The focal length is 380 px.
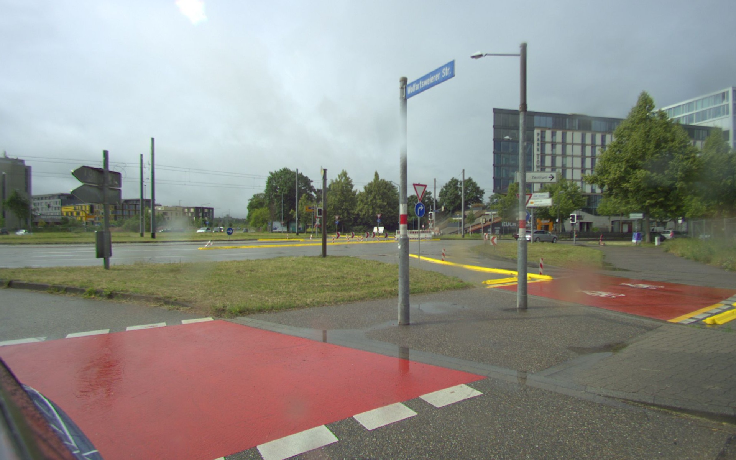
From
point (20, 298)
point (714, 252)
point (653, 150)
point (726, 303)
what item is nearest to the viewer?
point (726, 303)

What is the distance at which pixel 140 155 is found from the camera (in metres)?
40.9

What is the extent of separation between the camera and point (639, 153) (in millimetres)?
35557

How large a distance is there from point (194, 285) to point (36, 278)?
167 inches

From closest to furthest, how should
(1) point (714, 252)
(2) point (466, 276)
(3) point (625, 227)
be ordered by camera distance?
(2) point (466, 276) < (1) point (714, 252) < (3) point (625, 227)

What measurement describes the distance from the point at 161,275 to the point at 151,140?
94.0 feet

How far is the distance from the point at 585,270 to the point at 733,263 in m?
4.81

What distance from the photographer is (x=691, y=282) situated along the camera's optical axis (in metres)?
10.7

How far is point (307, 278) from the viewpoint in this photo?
953cm

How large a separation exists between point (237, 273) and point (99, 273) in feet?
11.7

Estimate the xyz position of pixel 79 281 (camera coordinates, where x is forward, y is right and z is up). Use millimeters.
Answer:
(8702, -6426, -1180)

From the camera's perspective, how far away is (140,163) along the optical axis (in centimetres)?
4084

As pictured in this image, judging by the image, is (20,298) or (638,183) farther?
(638,183)

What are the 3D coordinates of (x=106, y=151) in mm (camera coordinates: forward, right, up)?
(10993, -7360, 2167)

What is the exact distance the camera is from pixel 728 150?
41.0 meters

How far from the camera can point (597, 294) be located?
26.7ft

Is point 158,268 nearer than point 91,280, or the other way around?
point 91,280

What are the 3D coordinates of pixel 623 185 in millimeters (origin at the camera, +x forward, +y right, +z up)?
(35544, 24319, 3901)

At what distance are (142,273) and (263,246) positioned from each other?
14.1 meters

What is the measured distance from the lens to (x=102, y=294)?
305 inches

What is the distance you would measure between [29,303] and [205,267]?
16.6ft

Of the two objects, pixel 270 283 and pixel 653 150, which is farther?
pixel 653 150

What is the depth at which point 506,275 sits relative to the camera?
38.8 ft
